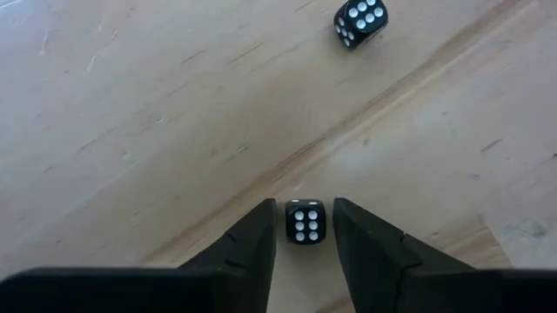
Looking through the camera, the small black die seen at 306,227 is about 9.7 cm away.
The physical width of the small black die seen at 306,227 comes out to 1.3 cm.
